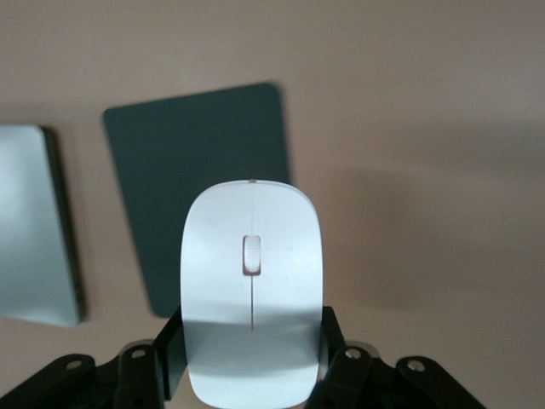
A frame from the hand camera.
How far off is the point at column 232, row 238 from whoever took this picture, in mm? About 126 mm.
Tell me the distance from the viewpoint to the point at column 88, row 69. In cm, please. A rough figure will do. About 28 cm.
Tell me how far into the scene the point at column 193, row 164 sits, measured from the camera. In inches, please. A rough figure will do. About 11 in.
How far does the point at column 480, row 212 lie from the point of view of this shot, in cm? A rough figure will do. About 25 cm.
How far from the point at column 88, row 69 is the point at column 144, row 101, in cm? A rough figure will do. About 6 cm.
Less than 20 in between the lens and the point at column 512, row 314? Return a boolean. True
